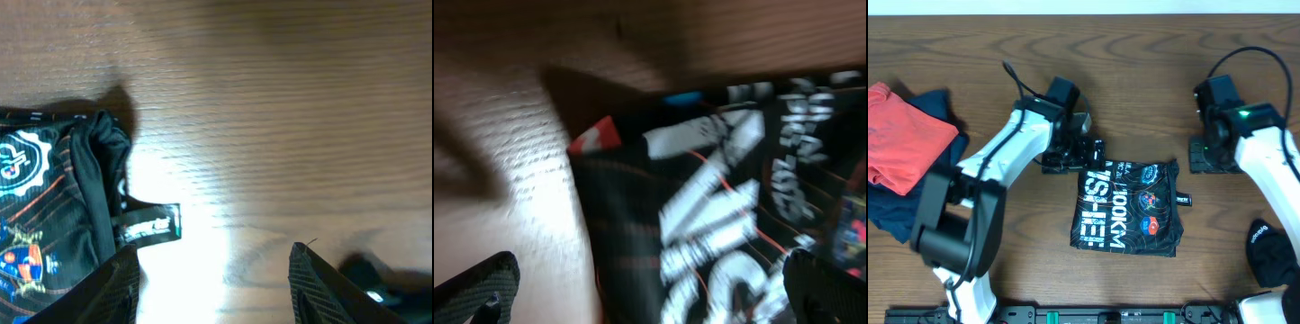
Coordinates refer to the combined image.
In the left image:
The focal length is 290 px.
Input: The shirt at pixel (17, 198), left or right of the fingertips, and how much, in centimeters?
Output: 12.3 left
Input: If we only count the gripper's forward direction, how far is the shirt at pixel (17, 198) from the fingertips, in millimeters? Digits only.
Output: 83
